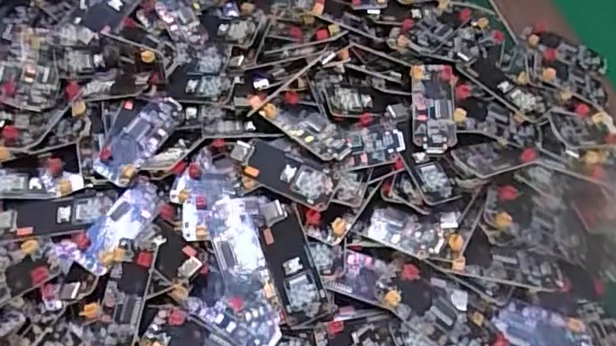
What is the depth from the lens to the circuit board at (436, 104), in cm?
26.9
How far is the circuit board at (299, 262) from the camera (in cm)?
24.1
